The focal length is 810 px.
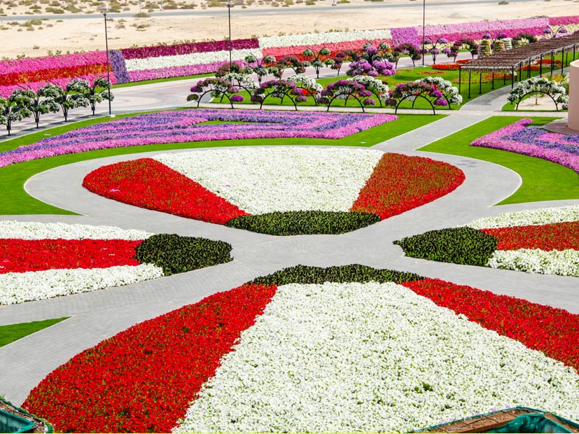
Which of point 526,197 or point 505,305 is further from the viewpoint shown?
point 526,197

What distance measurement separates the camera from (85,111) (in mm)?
64489

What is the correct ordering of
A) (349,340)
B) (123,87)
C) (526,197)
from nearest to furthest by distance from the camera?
1. (349,340)
2. (526,197)
3. (123,87)

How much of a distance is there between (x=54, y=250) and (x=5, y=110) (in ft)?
101

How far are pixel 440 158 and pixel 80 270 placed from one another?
867 inches

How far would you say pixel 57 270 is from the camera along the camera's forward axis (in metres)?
25.9

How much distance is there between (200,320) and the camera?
71.3 ft

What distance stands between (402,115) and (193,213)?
29575 millimetres

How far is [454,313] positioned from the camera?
21.8 meters

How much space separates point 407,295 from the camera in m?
23.2

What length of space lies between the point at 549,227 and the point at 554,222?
2.61 feet

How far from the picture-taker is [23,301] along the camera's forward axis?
2388 centimetres

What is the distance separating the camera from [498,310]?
21.9m

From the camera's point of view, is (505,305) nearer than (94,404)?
No

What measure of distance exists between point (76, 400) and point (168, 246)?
36.1 feet

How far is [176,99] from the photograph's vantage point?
228 feet

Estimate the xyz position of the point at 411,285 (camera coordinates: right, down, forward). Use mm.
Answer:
(3603, 2019, 24033)

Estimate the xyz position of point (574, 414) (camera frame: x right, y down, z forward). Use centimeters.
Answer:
(581, 402, 1651)

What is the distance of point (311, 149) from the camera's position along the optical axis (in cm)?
4330

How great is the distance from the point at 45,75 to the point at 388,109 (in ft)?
107

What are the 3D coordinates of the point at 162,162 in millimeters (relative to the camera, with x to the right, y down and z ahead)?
(-6352, -2741, 40746)

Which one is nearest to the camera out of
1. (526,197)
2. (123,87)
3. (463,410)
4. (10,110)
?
(463,410)
